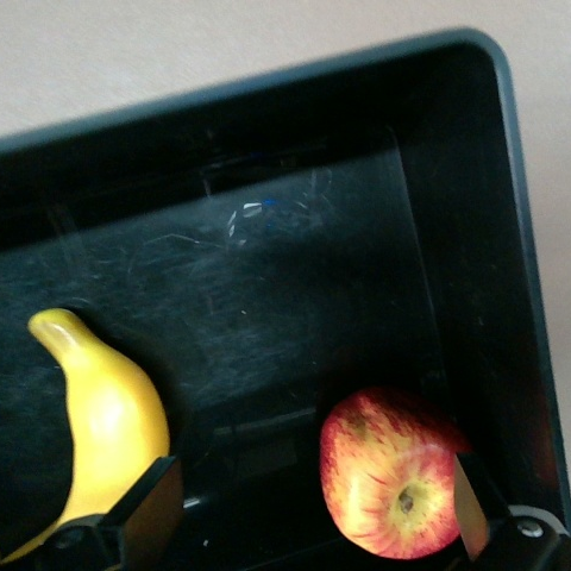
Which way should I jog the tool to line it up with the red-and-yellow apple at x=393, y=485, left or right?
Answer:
right
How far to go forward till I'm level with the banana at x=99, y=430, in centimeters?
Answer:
approx. 3.4 cm
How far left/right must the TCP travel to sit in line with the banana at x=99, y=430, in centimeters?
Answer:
9.8 cm to the left
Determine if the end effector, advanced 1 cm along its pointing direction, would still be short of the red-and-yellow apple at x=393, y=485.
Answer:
yep
